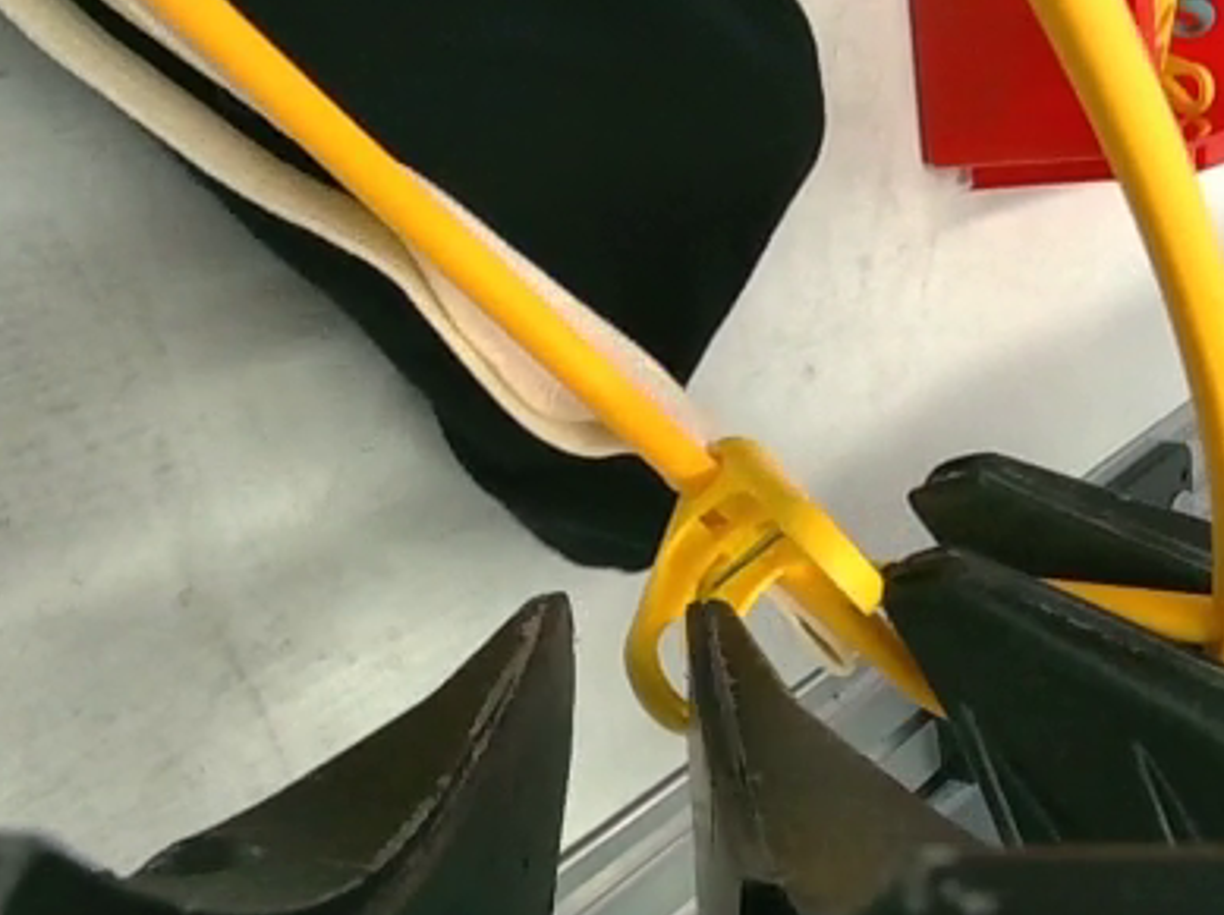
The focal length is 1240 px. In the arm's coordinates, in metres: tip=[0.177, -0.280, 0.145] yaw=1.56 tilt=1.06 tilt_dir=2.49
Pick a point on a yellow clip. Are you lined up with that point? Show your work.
Yellow clip: at (750, 536)
Going straight down, the gripper lands at: (178, 514)
Error right in the image: about 0.025 m
Error up in the image: about 0.007 m
Image right, in the arm's axes = (cos(yaw), sin(yaw)) = (cos(1.56), sin(1.56)) = (0.011, 1.000)
Image up, in the arm's axes = (-sin(yaw), cos(yaw)) = (-1.000, 0.011)
Move = error right * image right + error up * image up = 0.025 * (0.011, 1.000) + 0.007 * (-1.000, 0.011) = (-0.007, 0.025) m
Target = tip + move = (0.177, -0.280) + (-0.007, 0.025) = (0.170, -0.255) m
Length of the move = sqrt((-0.007)^2 + 0.025^2) = 0.026 m
Lined up (within 0.02 m)? 0.026 >= 0.02, so no
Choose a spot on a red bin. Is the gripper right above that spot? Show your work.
Red bin: at (1002, 111)
Going straight down, the gripper lands at: (178, 514)
Error right in the image: about 0.237 m
Error up in the image: about 0.102 m
Image right, in the arm's axes = (cos(yaw), sin(yaw)) = (cos(1.56), sin(1.56)) = (0.011, 1.000)
Image up, in the arm's axes = (-sin(yaw), cos(yaw)) = (-1.000, 0.011)
Move = error right * image right + error up * image up = 0.237 * (0.011, 1.000) + 0.102 * (-1.000, 0.011) = (-0.099, 0.238) m
Target = tip + move = (0.177, -0.280) + (-0.099, 0.238) = (0.078, -0.042) m
Length of the move = sqrt((-0.099)^2 + 0.238^2) = 0.258 m
Lined up (within 0.02 m)? 0.258 >= 0.02, so no
